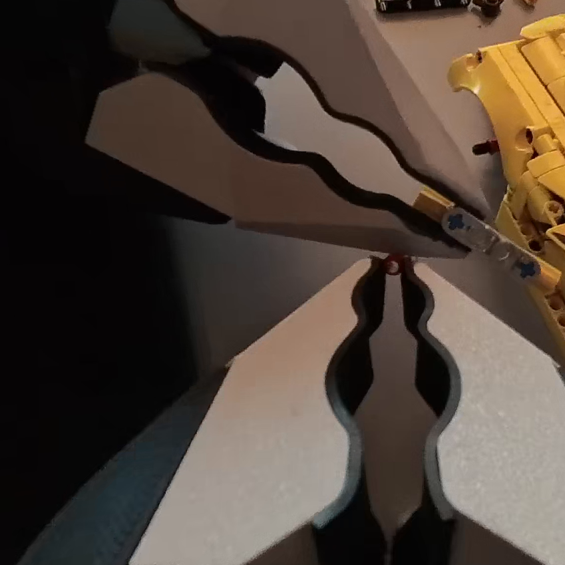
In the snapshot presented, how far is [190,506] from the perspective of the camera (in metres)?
0.073

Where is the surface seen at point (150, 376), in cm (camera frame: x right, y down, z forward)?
(-4.3, 3.4, 19.8)

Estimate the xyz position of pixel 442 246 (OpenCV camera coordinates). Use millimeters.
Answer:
(45, -10, 143)

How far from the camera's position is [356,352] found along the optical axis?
10.0cm

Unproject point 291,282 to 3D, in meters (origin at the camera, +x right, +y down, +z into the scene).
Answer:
(0.006, 0.001, 0.230)

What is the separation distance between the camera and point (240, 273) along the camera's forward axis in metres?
0.236

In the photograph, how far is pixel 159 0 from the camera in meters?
0.153

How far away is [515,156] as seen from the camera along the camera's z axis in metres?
0.201

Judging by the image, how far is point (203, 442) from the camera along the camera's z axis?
8.3 centimetres

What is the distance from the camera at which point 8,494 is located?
177 millimetres

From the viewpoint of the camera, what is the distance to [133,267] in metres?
0.222

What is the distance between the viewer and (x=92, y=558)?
0.069 m
